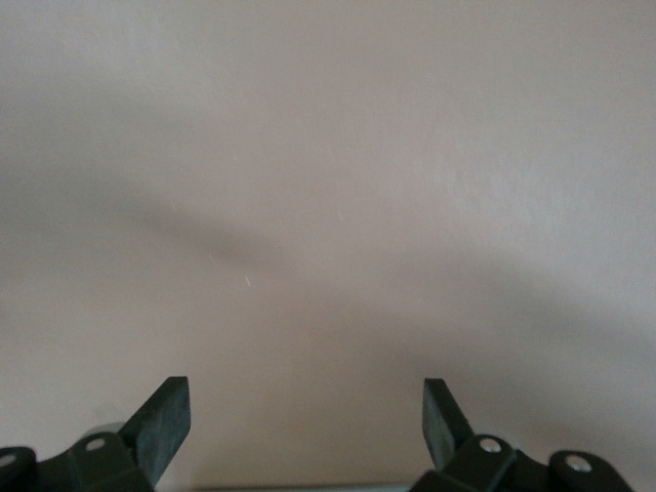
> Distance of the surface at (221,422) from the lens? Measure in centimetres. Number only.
36.8
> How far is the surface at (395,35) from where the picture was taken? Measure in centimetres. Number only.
29.6
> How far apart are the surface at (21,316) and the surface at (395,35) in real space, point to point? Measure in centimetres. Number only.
37.9
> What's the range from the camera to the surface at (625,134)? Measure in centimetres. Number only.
32.5
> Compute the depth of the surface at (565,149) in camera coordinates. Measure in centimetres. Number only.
32.5
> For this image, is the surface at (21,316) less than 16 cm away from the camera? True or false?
False.
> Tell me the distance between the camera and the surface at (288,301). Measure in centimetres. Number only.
34.3
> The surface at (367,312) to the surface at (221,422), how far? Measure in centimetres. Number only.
17.2
